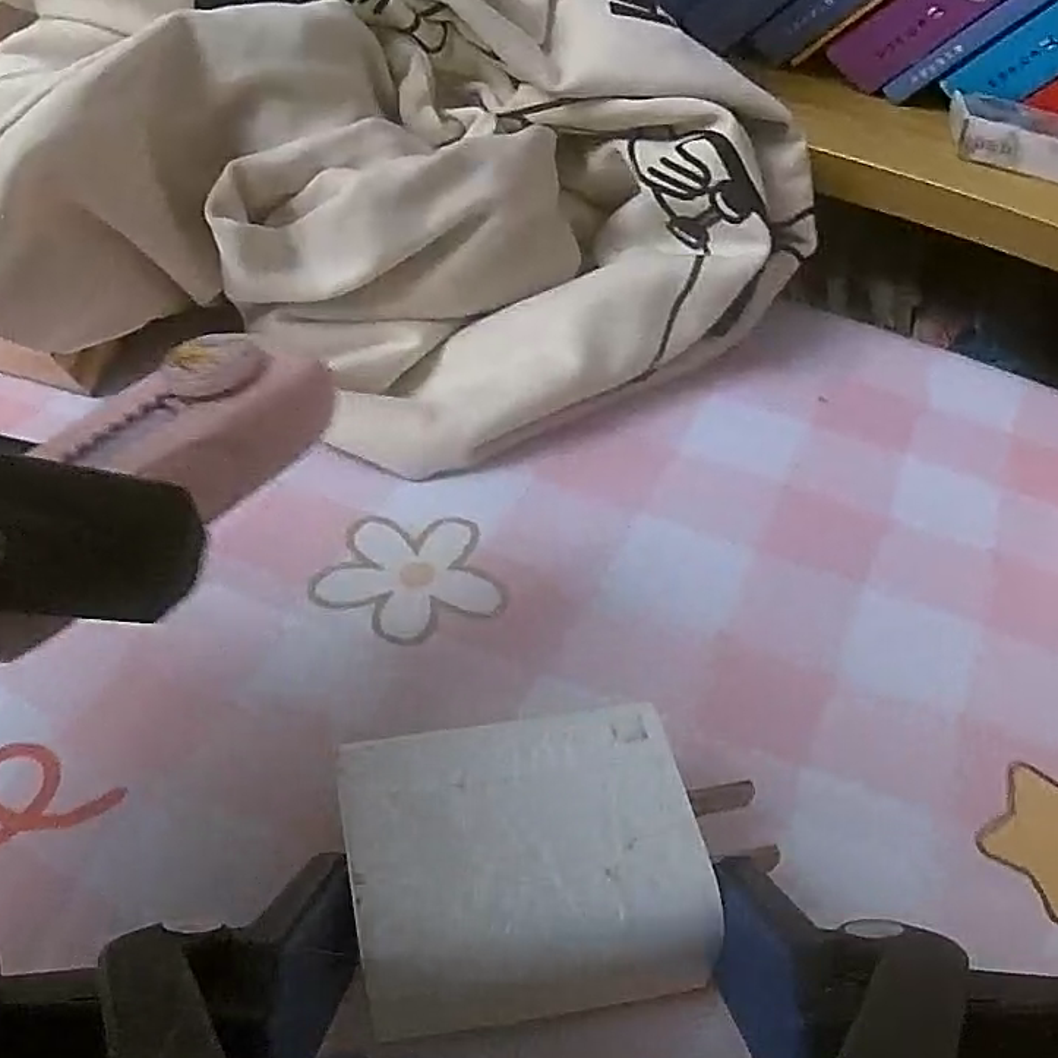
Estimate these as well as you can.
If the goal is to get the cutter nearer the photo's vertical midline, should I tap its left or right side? left
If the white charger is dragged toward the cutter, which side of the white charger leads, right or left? left
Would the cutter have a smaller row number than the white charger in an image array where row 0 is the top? yes
